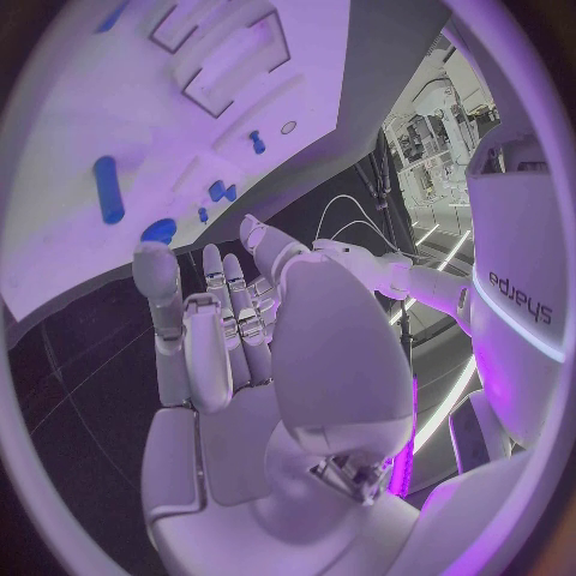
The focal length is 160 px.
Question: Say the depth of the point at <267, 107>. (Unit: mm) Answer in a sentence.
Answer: The z-distance from the camera to the point at <267, 107> is 121 mm.

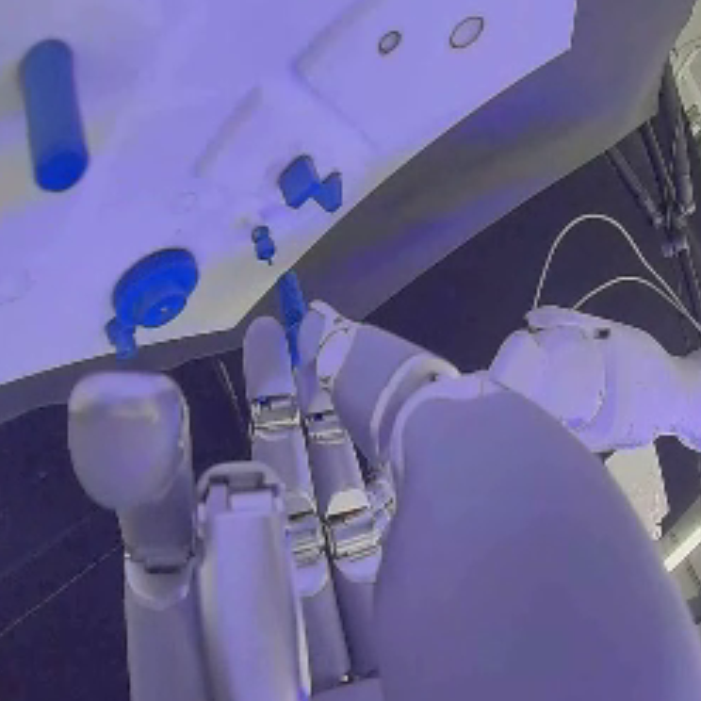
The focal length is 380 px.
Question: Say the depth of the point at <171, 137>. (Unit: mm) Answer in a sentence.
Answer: The z-distance from the camera to the point at <171, 137> is 165 mm.

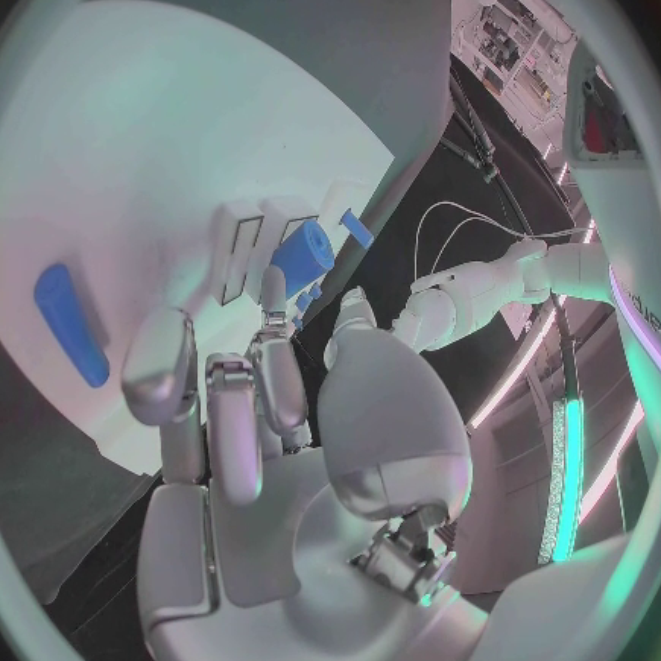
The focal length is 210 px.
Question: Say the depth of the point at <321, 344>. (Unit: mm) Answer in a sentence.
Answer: The z-distance from the camera to the point at <321, 344> is 1105 mm.

